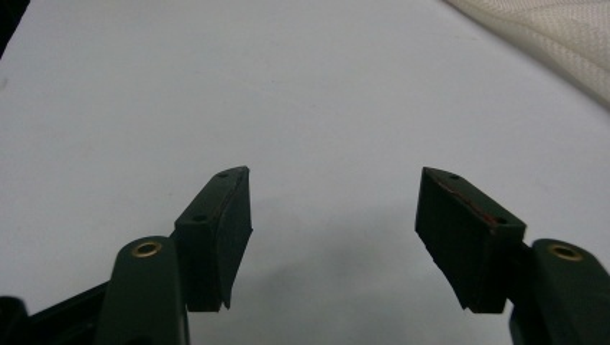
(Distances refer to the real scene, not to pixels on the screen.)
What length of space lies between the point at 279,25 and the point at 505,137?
0.600 feet

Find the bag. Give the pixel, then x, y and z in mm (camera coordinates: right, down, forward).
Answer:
[553, 36], at (181, -99, 225)

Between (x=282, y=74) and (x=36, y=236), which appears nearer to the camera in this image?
(x=36, y=236)

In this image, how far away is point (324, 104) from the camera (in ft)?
0.62

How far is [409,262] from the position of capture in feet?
0.41

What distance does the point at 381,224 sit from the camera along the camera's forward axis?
0.14 meters

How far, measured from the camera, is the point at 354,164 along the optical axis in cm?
15.8

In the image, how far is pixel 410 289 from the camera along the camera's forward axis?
11.8 centimetres

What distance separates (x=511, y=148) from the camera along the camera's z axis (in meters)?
0.17

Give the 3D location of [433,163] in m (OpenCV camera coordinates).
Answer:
(0.067, -0.005, 0.161)

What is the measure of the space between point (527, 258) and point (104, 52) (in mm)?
258

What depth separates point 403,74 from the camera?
8.43 inches

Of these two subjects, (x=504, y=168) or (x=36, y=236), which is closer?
(x=36, y=236)

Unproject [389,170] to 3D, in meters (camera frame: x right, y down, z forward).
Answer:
(0.042, -0.001, 0.157)

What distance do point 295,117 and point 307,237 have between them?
0.253 ft

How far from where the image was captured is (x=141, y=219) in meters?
0.13

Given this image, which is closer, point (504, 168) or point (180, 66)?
point (504, 168)

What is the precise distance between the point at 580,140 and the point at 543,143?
0.079ft
